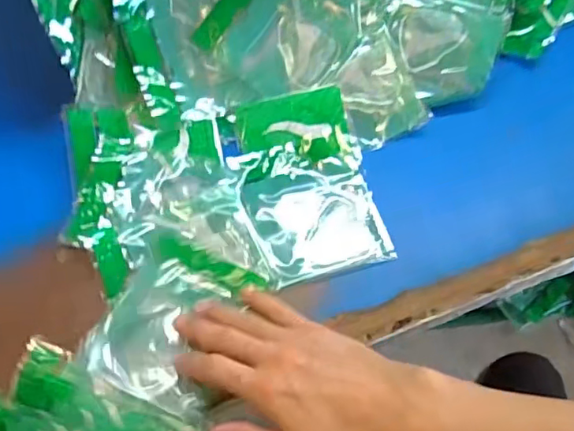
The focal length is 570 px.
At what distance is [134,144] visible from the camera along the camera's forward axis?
0.521 meters

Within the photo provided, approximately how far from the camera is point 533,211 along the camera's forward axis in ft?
1.596

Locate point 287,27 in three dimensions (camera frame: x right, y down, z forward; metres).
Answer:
(0.001, -0.180, 0.546)

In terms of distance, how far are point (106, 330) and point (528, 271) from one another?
353mm

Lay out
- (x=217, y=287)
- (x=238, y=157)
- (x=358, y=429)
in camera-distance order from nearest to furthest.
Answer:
(x=358, y=429) < (x=217, y=287) < (x=238, y=157)

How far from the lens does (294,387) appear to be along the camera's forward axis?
0.369 meters

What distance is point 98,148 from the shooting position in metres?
0.516

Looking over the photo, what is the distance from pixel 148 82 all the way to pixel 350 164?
0.648 feet

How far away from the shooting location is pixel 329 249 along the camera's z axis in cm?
47.3

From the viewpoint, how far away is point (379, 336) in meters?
0.460

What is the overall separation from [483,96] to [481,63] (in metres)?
0.032

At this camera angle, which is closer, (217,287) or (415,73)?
(217,287)

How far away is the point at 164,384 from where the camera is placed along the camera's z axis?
0.418 metres

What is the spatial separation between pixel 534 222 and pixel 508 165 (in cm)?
5.9

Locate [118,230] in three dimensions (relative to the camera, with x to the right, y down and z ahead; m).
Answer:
(-0.144, 0.013, 0.484)

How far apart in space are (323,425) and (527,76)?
1.324 feet

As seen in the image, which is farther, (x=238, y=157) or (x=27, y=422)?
(x=238, y=157)

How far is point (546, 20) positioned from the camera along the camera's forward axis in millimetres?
603

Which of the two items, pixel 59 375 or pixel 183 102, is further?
pixel 183 102

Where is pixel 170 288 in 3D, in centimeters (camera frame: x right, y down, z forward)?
(-9.4, 5.9, 45.8)

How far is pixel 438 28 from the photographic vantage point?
541 mm

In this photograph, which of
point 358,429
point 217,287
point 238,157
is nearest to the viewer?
point 358,429

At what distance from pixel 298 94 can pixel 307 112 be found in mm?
20
